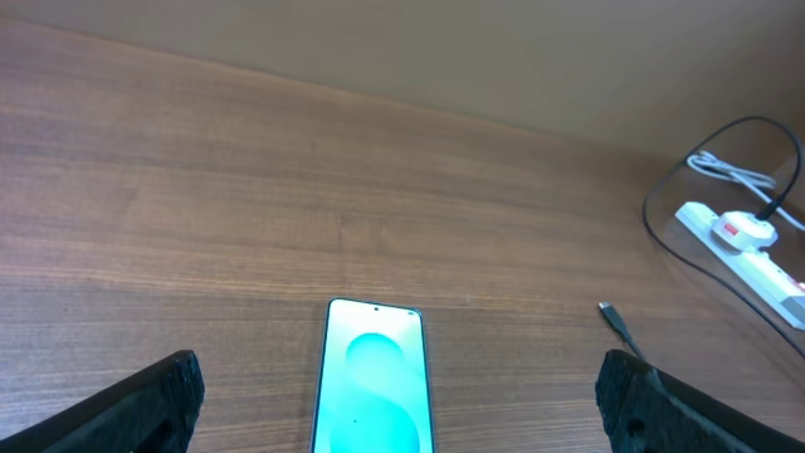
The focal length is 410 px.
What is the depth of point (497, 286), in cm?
36.3
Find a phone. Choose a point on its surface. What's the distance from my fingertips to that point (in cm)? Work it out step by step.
Where the fingertips would meet: at (399, 371), depth ≈ 9.5 cm
Phone: at (372, 417), depth ≈ 23.3 cm
Forward = object depth - fingertip depth = 23.3 - 9.5 = 13.8 cm
Right of the fingertips ≈ -1.7 cm
Down from the fingertips ≈ 7.5 cm
Distance = √(forward² + right² + down²) = √(13.8² + (-1.7)² + 7.5²) = 15.8 cm
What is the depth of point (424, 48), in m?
0.569
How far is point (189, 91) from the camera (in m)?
0.458
